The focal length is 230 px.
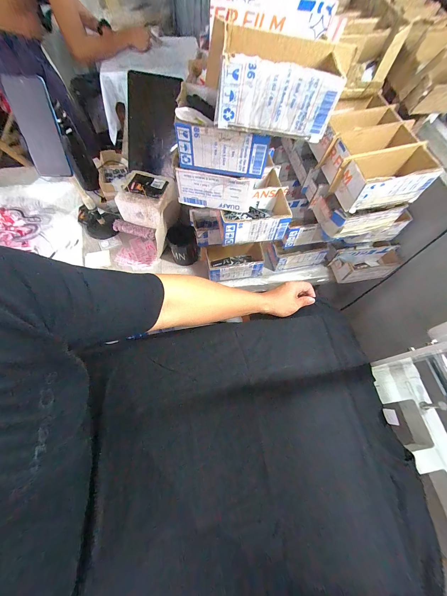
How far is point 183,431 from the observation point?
0.403 m

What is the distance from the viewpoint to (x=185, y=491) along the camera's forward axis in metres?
0.369

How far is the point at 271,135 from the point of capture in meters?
0.334

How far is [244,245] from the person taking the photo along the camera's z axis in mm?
672

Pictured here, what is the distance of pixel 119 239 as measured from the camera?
0.753 meters

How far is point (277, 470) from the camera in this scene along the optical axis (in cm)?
38.2

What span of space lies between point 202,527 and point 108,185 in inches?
36.53

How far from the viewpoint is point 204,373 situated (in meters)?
0.444

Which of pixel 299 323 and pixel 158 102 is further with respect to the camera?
pixel 158 102

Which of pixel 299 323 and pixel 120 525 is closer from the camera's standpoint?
pixel 120 525

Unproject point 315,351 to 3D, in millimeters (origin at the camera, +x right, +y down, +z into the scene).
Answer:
(192, 112, 474)

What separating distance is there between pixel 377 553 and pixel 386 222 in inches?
23.75

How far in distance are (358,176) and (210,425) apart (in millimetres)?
546

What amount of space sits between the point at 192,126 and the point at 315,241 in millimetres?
437

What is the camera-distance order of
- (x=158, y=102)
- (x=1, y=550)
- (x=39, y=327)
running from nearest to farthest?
(x=39, y=327), (x=1, y=550), (x=158, y=102)

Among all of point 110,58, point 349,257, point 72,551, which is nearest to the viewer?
point 72,551

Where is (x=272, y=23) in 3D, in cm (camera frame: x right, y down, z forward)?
(7.1, -39.7, 32.9)

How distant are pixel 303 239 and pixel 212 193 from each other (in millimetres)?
302

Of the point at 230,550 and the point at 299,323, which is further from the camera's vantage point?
the point at 299,323

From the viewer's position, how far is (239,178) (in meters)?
0.411

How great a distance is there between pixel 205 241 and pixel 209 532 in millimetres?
572

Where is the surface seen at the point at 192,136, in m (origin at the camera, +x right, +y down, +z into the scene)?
(-0.048, -0.251, 0.355)

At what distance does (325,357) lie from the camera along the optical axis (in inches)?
18.50
